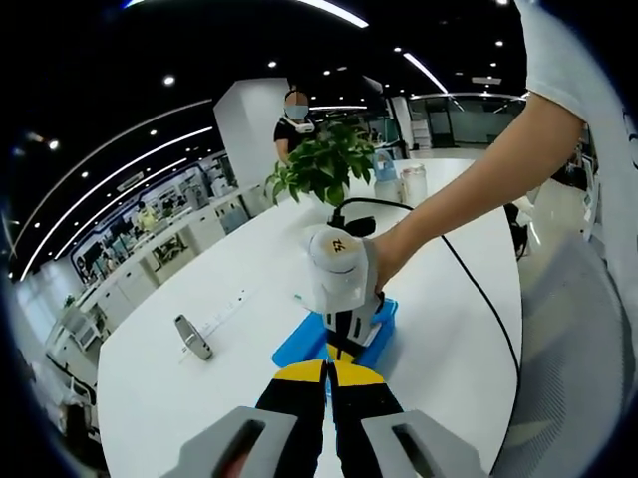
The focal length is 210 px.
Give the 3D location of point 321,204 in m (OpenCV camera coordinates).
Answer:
(-0.033, -0.196, 0.770)

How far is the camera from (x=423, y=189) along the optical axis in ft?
2.168

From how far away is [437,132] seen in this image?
464.4cm

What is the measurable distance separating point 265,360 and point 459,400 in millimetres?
310

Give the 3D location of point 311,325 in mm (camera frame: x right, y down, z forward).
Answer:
(-30, 108, 321)

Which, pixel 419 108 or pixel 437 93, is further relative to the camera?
pixel 419 108

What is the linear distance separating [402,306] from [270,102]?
332.6 centimetres

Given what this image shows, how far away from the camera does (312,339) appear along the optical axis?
32.2 cm

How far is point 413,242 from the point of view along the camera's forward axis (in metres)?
0.219

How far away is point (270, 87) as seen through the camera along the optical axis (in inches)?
91.22

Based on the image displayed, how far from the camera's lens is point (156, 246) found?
1.949 meters

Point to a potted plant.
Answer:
(324,169)

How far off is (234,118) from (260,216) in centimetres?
250.5

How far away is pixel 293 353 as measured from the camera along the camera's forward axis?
0.290m

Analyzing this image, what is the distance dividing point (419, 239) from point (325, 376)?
181 millimetres

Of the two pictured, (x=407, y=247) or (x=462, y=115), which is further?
(x=462, y=115)

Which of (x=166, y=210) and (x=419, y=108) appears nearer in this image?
(x=166, y=210)

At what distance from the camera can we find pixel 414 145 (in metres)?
5.249
